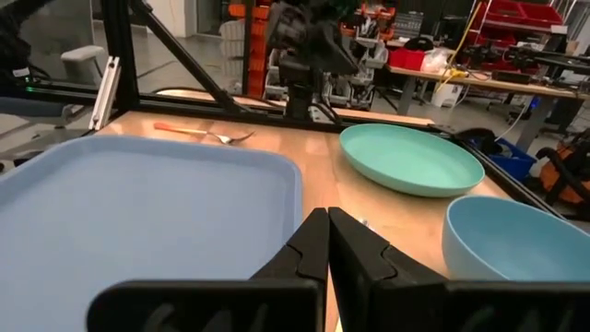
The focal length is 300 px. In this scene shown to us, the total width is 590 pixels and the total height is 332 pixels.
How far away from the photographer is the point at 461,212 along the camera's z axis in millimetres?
323

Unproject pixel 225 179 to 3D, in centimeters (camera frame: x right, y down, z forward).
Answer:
(-10.4, 1.6, 44.0)

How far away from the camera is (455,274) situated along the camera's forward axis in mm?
277

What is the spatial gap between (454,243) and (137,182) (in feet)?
1.28

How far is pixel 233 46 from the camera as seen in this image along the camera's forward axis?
102.66 inches

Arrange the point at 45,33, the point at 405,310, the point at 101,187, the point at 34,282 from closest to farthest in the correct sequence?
the point at 405,310 < the point at 34,282 < the point at 101,187 < the point at 45,33

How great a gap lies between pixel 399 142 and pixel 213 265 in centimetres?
45.7

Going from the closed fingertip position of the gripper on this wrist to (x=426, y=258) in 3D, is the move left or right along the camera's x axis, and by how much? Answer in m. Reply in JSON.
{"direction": "right", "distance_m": 0.140}

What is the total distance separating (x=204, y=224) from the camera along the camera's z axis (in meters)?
0.35

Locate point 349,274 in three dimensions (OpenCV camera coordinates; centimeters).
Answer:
(1.4, 2.7, 7.5)

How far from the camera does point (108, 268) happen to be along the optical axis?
0.28 metres

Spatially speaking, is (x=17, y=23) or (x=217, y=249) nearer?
(x=217, y=249)

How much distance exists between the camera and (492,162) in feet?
1.88

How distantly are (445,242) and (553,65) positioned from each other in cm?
422.0

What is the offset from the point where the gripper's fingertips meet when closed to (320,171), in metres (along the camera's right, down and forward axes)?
(0.030, -0.013, 0.388)

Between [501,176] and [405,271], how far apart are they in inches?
22.86

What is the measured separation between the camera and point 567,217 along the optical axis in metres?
2.05

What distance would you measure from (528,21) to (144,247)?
4693 millimetres

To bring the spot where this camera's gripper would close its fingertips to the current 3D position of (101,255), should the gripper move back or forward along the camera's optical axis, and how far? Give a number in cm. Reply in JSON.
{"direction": "forward", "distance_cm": 18.0}

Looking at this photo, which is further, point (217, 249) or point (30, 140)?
point (30, 140)

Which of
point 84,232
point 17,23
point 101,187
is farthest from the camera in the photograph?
point 17,23

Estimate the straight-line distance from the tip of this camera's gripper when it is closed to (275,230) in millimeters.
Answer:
253

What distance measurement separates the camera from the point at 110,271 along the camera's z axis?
0.28 meters

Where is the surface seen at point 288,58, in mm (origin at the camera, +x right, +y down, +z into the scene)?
(-16, -217, 587)

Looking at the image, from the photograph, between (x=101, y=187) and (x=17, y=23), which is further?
(x=17, y=23)

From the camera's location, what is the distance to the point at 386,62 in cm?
214.6

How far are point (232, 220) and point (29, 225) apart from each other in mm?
211
